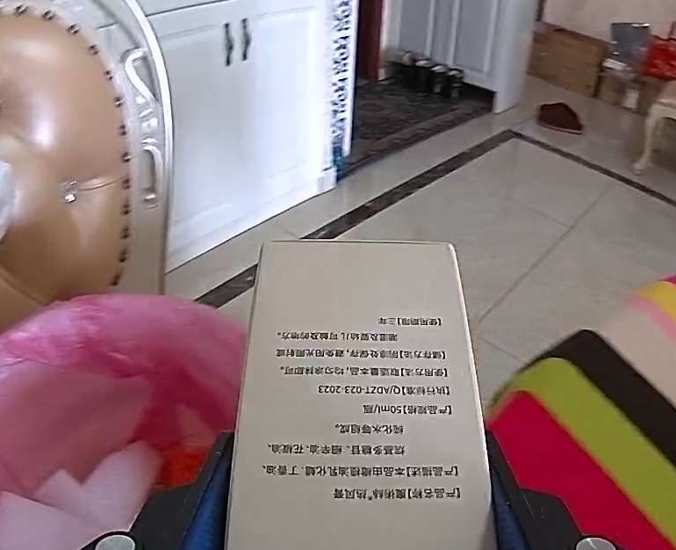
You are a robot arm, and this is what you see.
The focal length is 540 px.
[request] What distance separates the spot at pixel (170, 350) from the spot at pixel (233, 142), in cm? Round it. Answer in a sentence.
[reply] Taking depth into account, the spot at pixel (170, 350) and the spot at pixel (233, 142) are 138 cm apart.
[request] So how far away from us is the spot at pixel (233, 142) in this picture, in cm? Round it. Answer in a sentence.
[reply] The spot at pixel (233, 142) has a depth from the camera of 162 cm.
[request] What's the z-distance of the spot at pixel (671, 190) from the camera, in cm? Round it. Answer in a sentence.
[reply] The depth of the spot at pixel (671, 190) is 232 cm.
